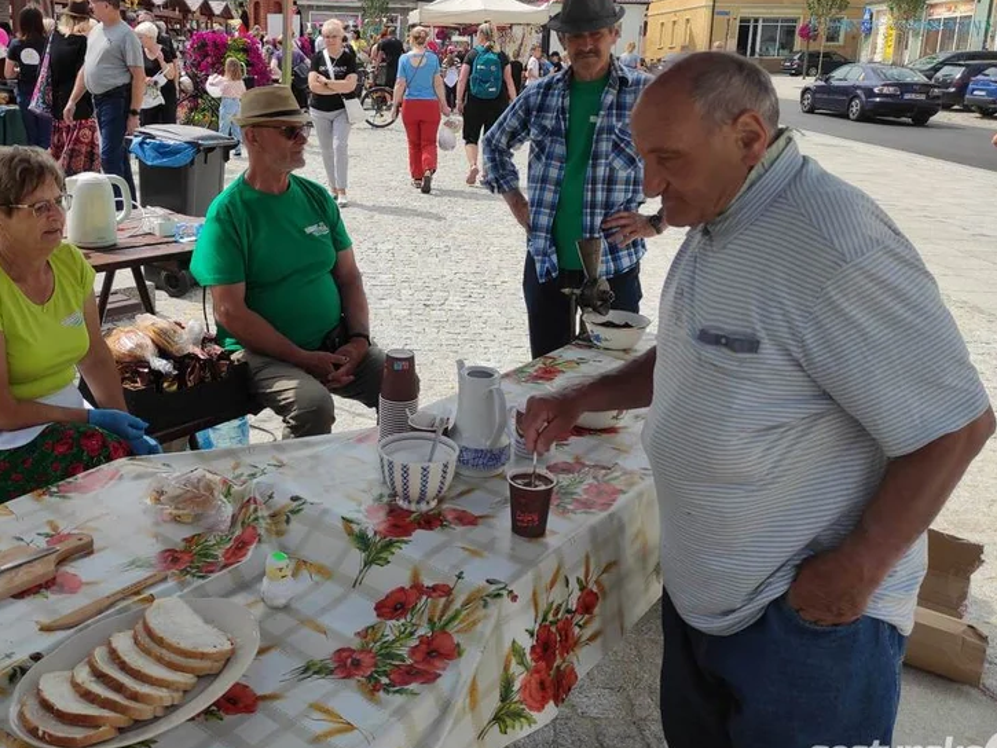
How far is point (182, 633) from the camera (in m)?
1.305
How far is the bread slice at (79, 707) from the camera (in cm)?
117.6
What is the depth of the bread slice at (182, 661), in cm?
126.1
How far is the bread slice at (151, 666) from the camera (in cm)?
124.1
